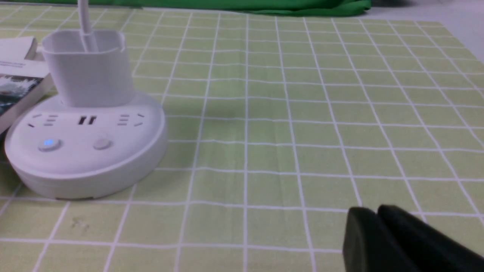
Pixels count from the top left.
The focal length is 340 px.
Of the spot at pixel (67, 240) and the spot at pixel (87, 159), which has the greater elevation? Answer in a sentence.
The one that's higher is the spot at pixel (87, 159).
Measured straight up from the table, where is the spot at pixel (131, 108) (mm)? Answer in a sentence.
The spot at pixel (131, 108) is 34 millimetres above the table.
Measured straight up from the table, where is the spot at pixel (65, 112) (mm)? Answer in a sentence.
Measured up from the table, the spot at pixel (65, 112) is at 34 millimetres.
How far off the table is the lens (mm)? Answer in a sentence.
The lens's height over the table is 231 millimetres.
